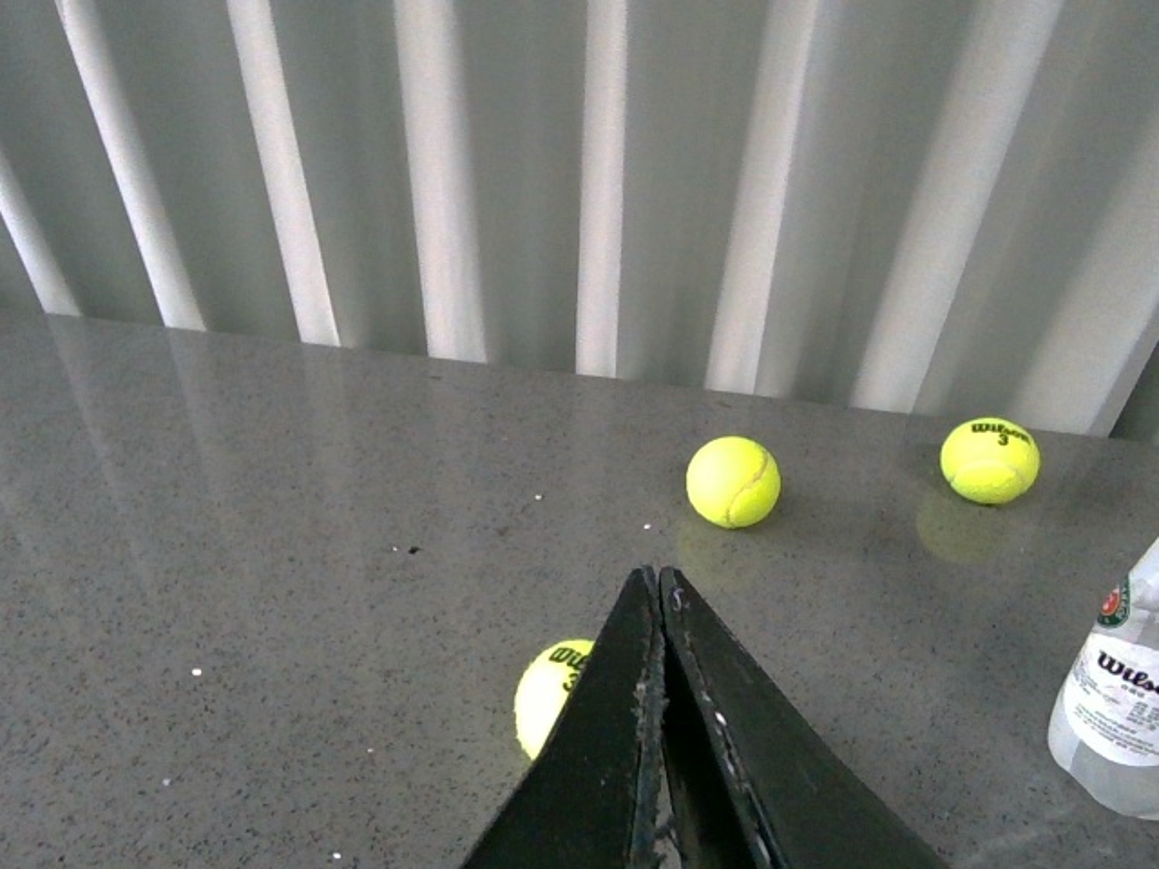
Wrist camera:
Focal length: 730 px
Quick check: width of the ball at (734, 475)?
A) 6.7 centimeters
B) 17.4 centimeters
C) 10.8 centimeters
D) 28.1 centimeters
A
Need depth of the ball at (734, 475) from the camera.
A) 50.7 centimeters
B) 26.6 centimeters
A
